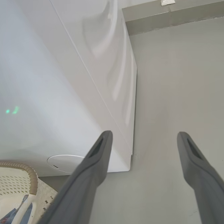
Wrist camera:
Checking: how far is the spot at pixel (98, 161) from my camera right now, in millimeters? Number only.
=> 74
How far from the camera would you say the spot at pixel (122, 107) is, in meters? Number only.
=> 0.351
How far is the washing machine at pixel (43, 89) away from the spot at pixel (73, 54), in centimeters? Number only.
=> 5.0
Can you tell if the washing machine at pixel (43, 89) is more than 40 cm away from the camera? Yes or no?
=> No
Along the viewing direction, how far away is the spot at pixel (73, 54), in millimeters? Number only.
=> 189
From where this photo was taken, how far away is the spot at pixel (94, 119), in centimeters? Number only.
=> 22.5
